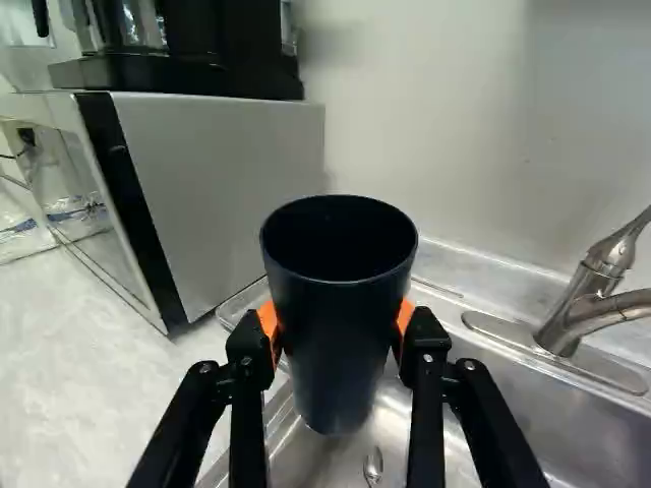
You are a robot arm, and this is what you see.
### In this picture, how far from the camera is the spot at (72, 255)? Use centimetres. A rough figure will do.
About 54 centimetres.

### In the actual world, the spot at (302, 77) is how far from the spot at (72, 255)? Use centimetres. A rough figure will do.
About 65 centimetres.

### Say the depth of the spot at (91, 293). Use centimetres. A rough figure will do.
About 45 centimetres.

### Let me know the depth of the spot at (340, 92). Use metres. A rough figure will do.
About 0.50 metres.

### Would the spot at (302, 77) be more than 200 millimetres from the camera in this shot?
Yes.

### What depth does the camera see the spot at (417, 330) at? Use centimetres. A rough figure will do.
About 13 centimetres.

